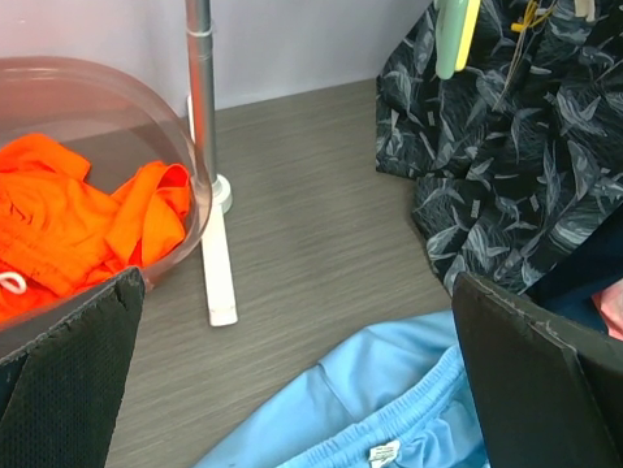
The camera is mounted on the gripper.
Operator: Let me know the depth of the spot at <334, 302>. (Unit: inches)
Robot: 23.7 inches
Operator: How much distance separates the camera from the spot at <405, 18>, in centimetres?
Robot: 79.3 centimetres
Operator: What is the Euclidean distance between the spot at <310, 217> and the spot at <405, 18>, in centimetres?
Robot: 37.3 centimetres
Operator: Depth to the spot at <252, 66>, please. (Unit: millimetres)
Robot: 755 millimetres
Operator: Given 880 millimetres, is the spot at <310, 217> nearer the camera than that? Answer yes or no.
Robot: yes
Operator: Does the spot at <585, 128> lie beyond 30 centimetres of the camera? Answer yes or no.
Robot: yes
